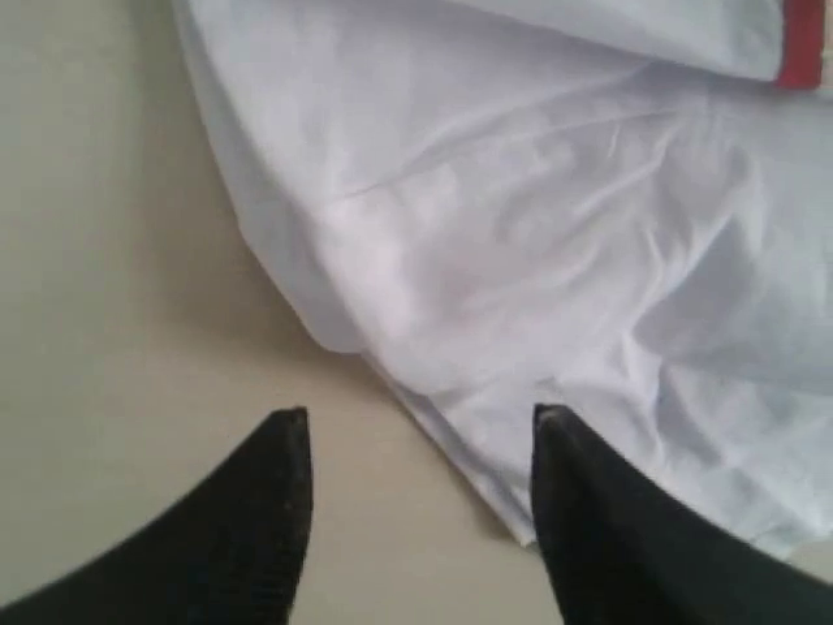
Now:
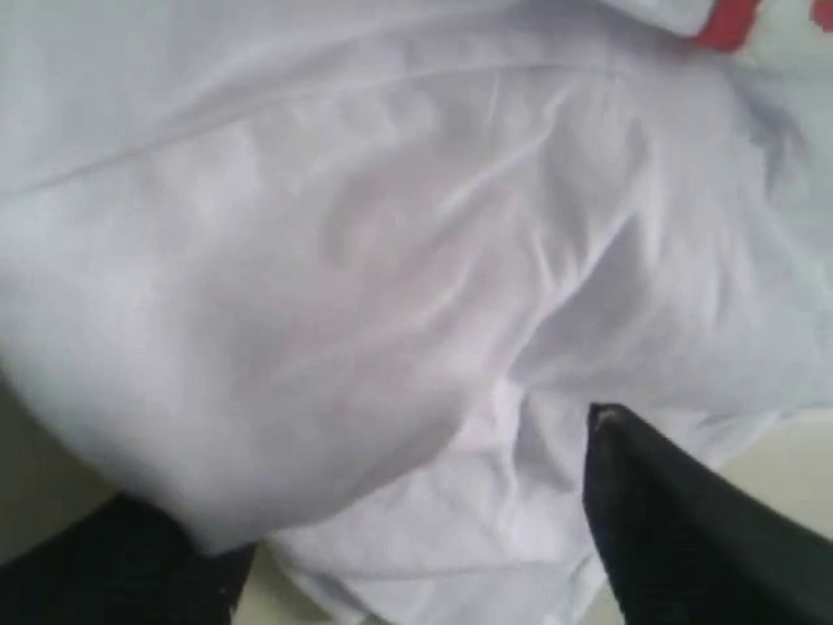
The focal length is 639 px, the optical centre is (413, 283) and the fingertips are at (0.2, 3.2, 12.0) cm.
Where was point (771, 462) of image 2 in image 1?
out of view
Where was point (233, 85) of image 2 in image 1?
[442, 141]
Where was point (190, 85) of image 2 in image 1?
[417, 141]
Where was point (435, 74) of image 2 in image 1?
[572, 127]
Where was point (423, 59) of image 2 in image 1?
[562, 118]
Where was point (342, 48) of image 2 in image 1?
[508, 115]
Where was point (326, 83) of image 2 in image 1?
[498, 137]
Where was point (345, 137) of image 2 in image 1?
[510, 170]
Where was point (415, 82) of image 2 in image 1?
[557, 133]
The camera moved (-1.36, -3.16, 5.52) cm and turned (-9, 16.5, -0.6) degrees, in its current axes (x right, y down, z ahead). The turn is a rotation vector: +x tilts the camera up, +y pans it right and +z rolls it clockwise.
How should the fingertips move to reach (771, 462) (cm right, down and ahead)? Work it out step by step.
In image 1: out of view, so can't triangulate
Depth ≈ 26.6 cm
Right of the camera ≈ 14.7 cm
Down from the camera ≈ 7.4 cm
From the fingertips = (right, down, depth) - fingertips = (14.7, 7.4, 26.6) - (0.2, 3.2, 12.0) = (14.5, 4.2, 14.6) cm
Between the fingers? no
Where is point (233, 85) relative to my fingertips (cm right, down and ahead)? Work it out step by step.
In image 1: (442, 141)
Lens distortion: small
Without the rotation = (442, 141) rotated by (9, -16.5, 0.6) degrees = (253, 24)
Disparity in y = 24 - 85 = -61 px
Pixels from centre = 24 - 283 = -259 px
Depth = (focal length * move down - pixels from centre * move ahead) / disparity = (639 * (-3.16) - (-259) * 5.52) / (-61) = (-2019.24 - (-1429.68)) / (-61) = -589.56 / (-61) = 9.7 cm
Right of the camera = (x - centre x) * depth / focal length = (233 - 413) * 9.7 / 639 = -2.7 cm
Down from the camera = (y - centre y) * depth / focal length = (85 - 283) * 9.7 / 639 = -3.0 cm
From the fingertips = (right, down, depth) - fingertips = (-2.7, -3.0, 9.7) - (0.2, 3.2, 12.0) = (-2.9, -6.2, -2.3) cm
Between the fingers? no
